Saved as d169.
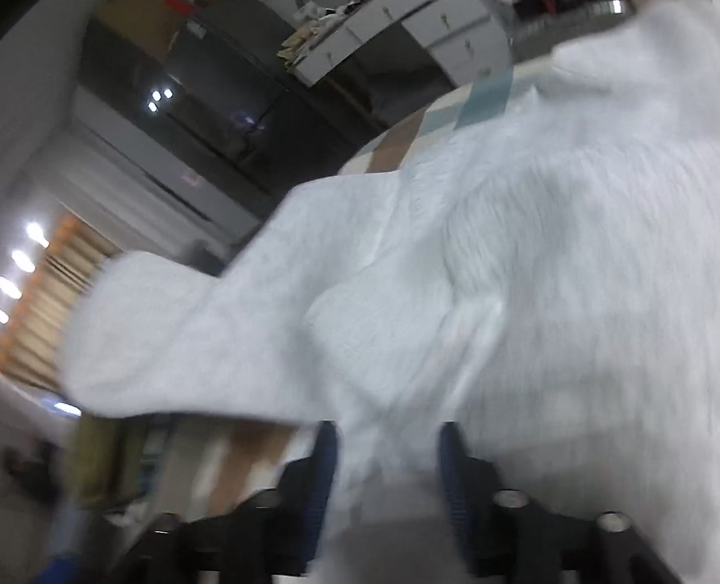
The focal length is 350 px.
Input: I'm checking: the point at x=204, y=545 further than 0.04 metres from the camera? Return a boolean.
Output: true
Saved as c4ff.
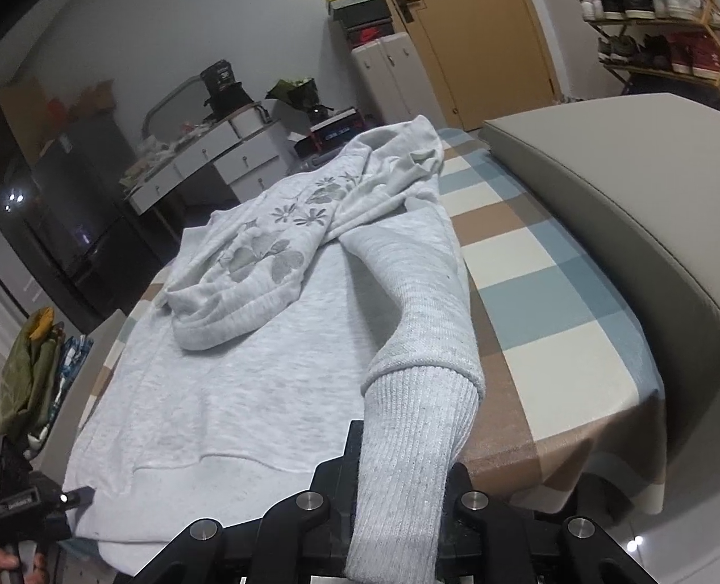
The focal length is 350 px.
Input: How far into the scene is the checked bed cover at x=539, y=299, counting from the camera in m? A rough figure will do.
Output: It's about 0.2 metres away.
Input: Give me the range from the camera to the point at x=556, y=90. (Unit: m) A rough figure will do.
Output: It's roughly 1.8 metres from the lens.
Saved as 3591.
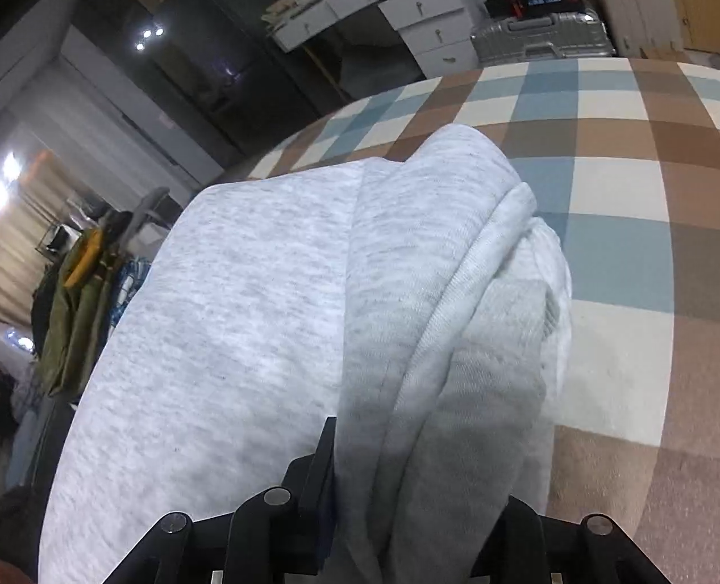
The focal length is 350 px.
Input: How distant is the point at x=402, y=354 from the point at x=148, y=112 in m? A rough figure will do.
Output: About 3.3 metres apart.
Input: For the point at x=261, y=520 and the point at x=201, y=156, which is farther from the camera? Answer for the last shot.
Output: Probably the point at x=201, y=156.
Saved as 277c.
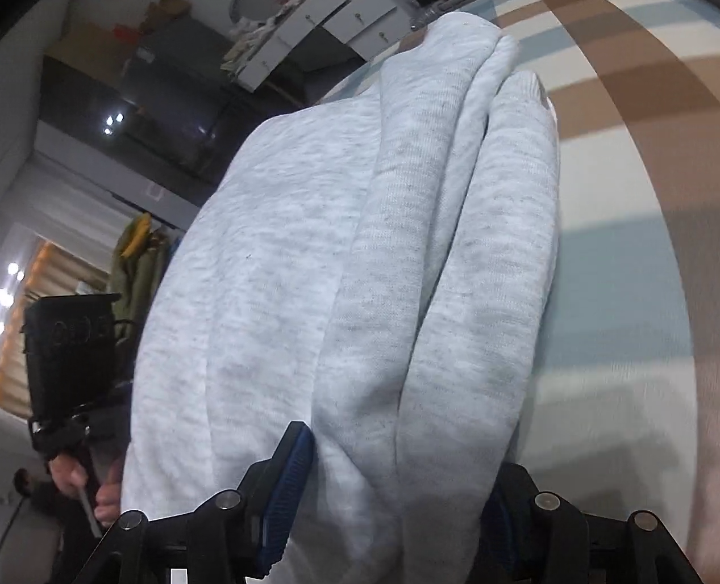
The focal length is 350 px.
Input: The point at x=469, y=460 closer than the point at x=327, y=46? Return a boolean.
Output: true
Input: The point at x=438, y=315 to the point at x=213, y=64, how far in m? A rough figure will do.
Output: Around 2.3 metres, point to point.
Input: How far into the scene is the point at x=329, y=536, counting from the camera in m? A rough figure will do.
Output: It's about 0.1 metres away.
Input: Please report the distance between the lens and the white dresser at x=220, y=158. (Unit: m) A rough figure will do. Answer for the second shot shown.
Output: Roughly 1.6 metres.
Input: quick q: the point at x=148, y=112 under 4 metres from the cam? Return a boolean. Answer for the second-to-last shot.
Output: true
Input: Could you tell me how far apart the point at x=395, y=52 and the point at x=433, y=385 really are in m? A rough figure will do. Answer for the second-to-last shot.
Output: ~1.9 metres
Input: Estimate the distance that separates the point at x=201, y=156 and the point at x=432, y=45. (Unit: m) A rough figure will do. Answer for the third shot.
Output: Around 2.3 metres.
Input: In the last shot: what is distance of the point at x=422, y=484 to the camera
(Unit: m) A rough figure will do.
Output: Estimated at 0.1 metres.
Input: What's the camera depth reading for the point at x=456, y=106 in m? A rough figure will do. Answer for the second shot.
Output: 1.9 metres, roughly.
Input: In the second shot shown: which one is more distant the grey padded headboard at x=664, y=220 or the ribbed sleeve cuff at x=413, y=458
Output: The grey padded headboard, it's more distant.
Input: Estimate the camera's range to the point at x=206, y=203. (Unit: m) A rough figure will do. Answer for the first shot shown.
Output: Somewhere near 2.8 metres.
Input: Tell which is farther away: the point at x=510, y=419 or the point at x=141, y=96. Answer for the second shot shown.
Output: the point at x=141, y=96
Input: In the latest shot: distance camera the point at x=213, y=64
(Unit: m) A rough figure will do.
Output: Around 1.7 metres.
